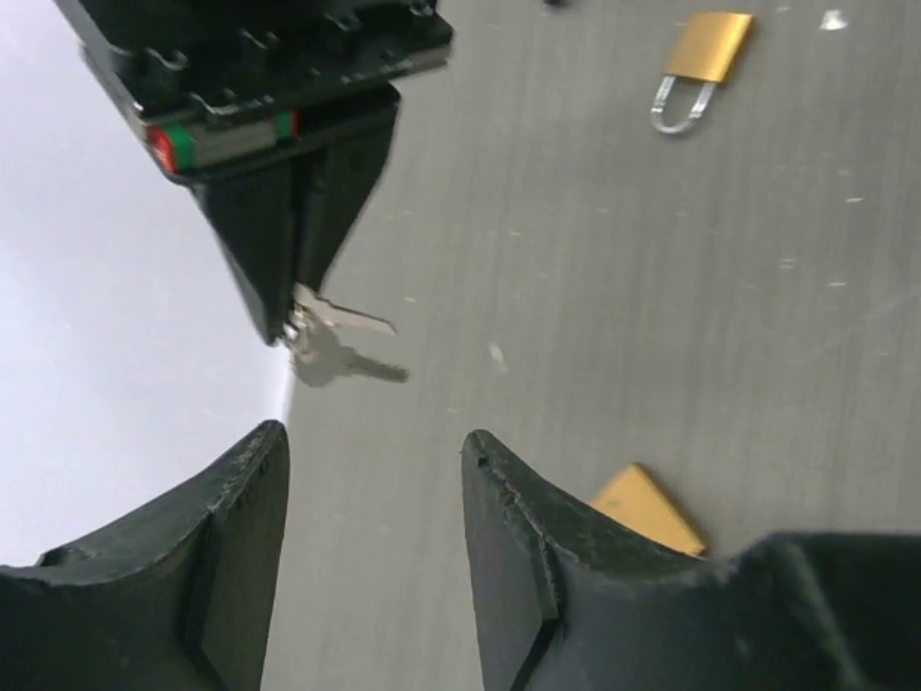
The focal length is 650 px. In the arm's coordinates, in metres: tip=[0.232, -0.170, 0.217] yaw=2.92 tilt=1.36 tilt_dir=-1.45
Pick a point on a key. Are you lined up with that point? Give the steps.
Key: pixel (335, 314)
Where the gripper would land if lowered vertically: (813, 490)
Error right in the picture ≈ -0.034 m
Error up in the picture ≈ 0.044 m
Picture right, in the arm's axes = (cos(yaw), sin(yaw)) = (cos(2.92), sin(2.92)) = (-0.976, 0.220)
Picture up, in the arm's axes = (-sin(yaw), cos(yaw)) = (-0.220, -0.976)
Move = error right × picture right + error up × picture up = -0.034 × (-0.976, 0.220) + 0.044 × (-0.220, -0.976) = (0.024, -0.050) m
Goal = tip + move = (0.232, -0.170) + (0.024, -0.050) = (0.256, -0.220) m
Distance to move = √(0.024² + (-0.050)²) = 0.055 m
Lined up (within 0.02 m)? 0.055 ≥ 0.02, so no
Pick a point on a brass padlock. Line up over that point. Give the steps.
Brass padlock: pixel (713, 36)
Where the gripper would land if lowered vertically: (813, 490)
Error right in the picture ≈ 0.002 m
Error up in the picture ≈ 0.213 m
Picture right, in the arm's axes = (cos(yaw), sin(yaw)) = (cos(2.92), sin(2.92)) = (-0.976, 0.220)
Picture up, in the arm's axes = (-sin(yaw), cos(yaw)) = (-0.220, -0.976)
Move = error right × picture right + error up × picture up = 0.002 × (-0.976, 0.220) + 0.213 × (-0.220, -0.976) = (-0.049, -0.207) m
Goal = tip + move = (0.232, -0.170) + (-0.049, -0.207) = (0.183, -0.377) m
Distance to move = √((-0.049)² + (-0.207)²) = 0.213 m
Lined up already (within 0.02 m)? 0.213 ≥ 0.02, so no
